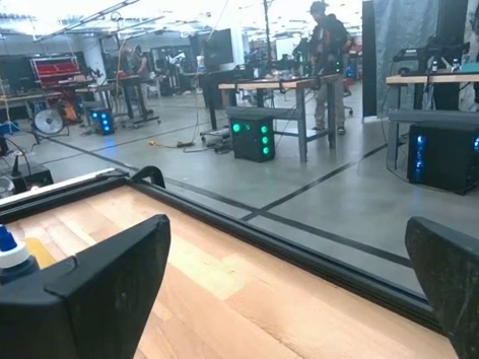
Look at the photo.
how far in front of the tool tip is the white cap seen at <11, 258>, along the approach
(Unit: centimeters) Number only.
17.7
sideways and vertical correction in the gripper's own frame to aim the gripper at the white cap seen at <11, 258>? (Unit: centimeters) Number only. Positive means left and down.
(25.5, 12.6)
